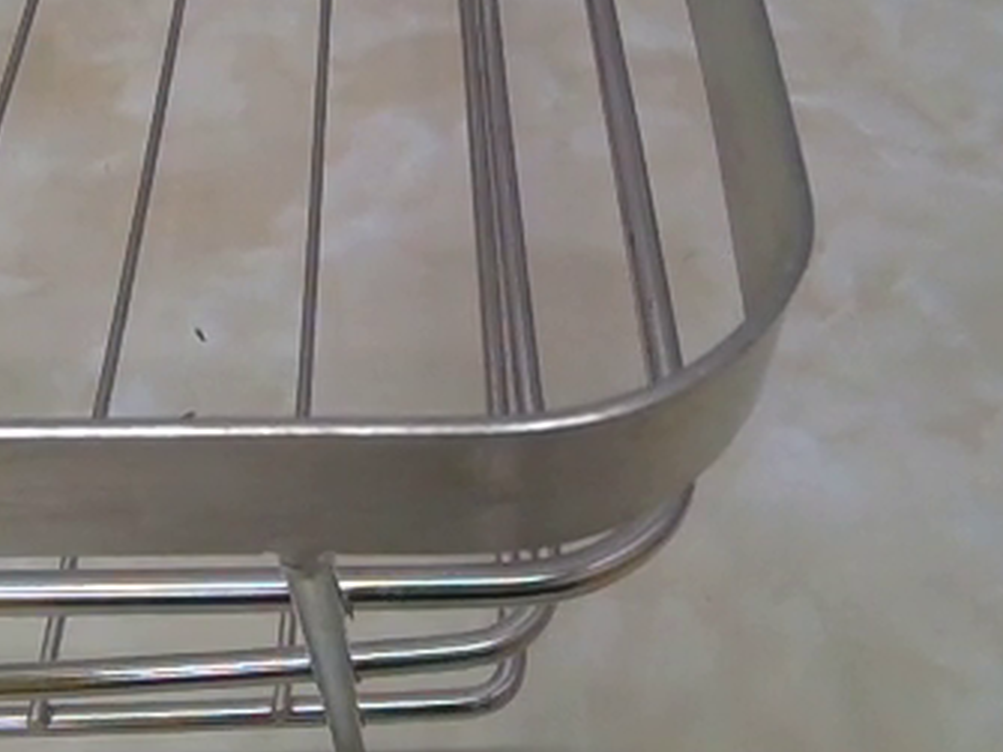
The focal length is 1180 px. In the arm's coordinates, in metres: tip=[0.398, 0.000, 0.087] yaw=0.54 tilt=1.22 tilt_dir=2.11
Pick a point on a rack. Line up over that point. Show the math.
Rack: pixel (567, 495)
Spot straight below the gripper: (451, 715)
Offset right in the image: about 0.006 m
Offset up in the image: about 0.001 m
Image right, in the arm's axes = (cos(yaw), sin(yaw)) = (cos(0.54), sin(0.54)) = (0.858, 0.514)
Image up, in the arm's axes = (-sin(yaw), cos(yaw)) = (-0.514, 0.858)
Move = offset right * image right + offset up * image up = 0.006 * (0.858, 0.514) + 0.001 * (-0.514, 0.858) = (0.005, 0.004) m
Goal = tip + move = (0.398, 0.000) + (0.005, 0.004) = (0.403, 0.004) m
Length of the move = sqrt(0.005^2 + 0.004^2) = 0.006 m
Lined up already (within 0.02 m)? 0.006 < 0.02, so yes
